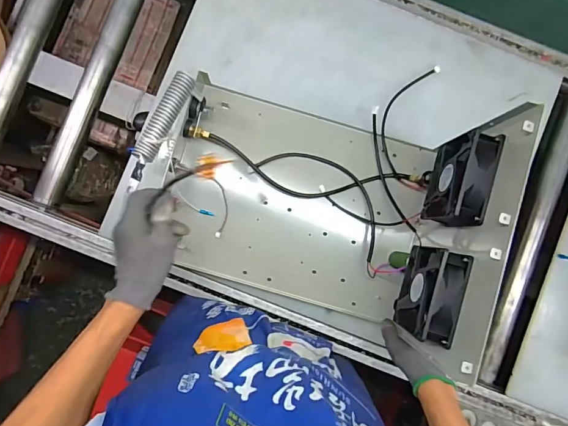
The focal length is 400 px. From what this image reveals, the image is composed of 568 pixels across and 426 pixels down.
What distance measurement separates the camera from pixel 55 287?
55.68 inches

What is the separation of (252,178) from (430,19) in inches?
17.76

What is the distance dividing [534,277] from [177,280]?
0.67m

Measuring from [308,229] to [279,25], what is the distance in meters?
0.39

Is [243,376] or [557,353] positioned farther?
[557,353]

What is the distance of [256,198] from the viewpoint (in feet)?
2.39

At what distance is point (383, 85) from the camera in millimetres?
741

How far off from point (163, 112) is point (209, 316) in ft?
0.99

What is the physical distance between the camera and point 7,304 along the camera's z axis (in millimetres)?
1111

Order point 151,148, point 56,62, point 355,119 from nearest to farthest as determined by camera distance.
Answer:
point 151,148
point 355,119
point 56,62

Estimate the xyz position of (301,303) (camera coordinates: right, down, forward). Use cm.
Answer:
(3.2, 16.6, 74.2)

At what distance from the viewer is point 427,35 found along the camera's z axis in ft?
2.48

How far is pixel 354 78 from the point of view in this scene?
75.1cm

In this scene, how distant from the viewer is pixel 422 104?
77.1 centimetres

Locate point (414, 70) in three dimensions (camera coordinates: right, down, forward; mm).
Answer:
(242, -264, 748)

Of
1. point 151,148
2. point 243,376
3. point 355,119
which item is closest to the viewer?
point 243,376

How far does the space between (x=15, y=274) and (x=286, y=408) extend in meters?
1.05

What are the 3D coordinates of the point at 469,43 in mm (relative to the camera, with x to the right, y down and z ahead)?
(347, -317, 755)

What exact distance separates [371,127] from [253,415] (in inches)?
20.95

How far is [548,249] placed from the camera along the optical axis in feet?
2.53

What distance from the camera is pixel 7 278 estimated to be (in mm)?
1083

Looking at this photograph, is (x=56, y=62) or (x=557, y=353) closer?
(x=557, y=353)
